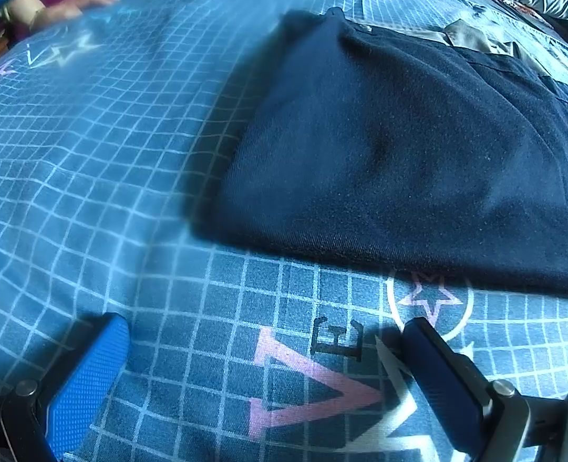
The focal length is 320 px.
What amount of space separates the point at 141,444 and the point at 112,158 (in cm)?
13.6

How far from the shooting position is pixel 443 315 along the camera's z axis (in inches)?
4.92

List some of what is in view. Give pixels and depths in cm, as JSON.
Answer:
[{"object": "blue grid-patterned bed cover", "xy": [60, 171], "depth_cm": 14.2}, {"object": "dark navy garment", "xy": [427, 150], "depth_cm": 15.5}]

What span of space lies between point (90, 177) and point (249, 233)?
89 millimetres

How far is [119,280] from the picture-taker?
4.68 inches

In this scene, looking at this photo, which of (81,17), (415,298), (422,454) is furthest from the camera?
(81,17)

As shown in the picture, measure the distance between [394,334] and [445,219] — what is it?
56 mm

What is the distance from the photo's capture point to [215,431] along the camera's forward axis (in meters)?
0.093

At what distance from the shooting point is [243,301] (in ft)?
0.395

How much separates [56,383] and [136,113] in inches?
6.33

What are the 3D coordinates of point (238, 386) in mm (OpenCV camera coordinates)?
(-15, 53, 103)

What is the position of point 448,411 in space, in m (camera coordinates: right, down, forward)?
(0.048, 0.052, 0.076)

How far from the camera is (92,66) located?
8.33 inches

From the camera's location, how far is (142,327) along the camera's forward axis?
111 mm

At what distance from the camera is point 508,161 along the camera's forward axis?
0.156 meters

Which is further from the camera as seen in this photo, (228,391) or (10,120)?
(10,120)

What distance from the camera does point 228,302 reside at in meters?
0.120

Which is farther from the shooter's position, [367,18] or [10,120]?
[367,18]
